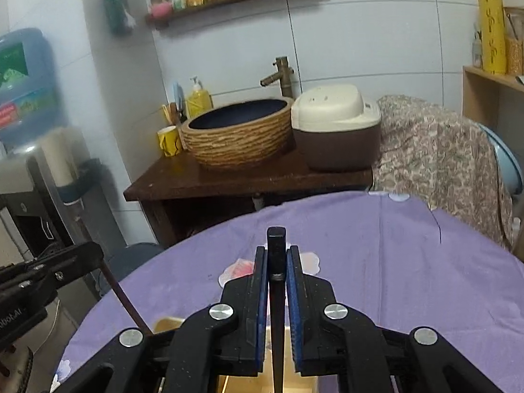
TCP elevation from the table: 0.257 metres
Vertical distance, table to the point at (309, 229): 0.000 metres
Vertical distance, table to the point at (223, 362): 0.283 metres
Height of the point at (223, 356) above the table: 0.284 metres
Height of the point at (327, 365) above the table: 0.277 metres
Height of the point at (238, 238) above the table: 0.000 metres
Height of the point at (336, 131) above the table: 0.100 metres
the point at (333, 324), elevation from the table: 0.280 metres
